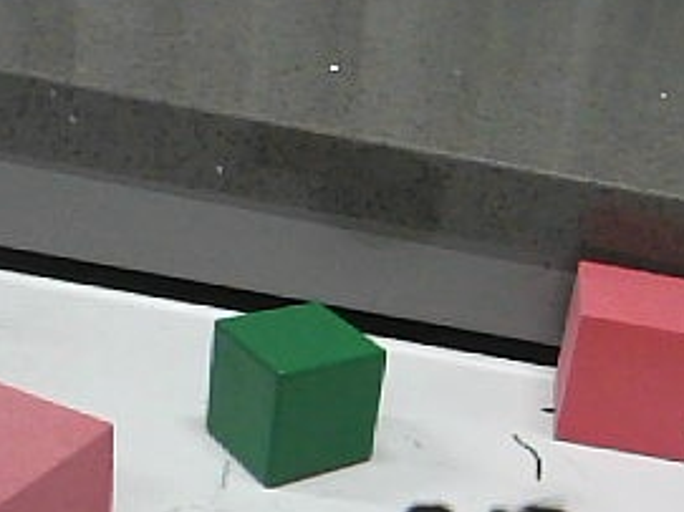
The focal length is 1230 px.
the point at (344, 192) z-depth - 57.1 centimeters.
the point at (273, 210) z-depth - 58.2 centimeters.
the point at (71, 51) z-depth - 62.0 centimeters.
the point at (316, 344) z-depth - 46.6 centimeters.
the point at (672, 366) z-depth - 49.4 centimeters.
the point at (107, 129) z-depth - 58.0 centimeters.
